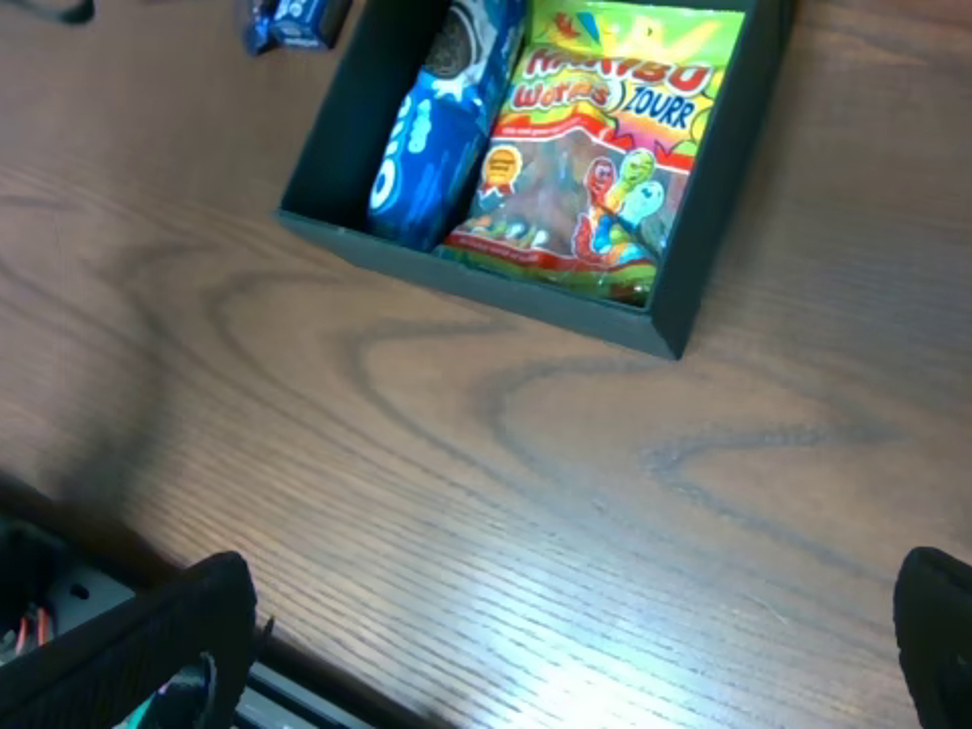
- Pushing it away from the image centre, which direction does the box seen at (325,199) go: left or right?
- left
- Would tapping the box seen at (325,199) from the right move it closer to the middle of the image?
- no
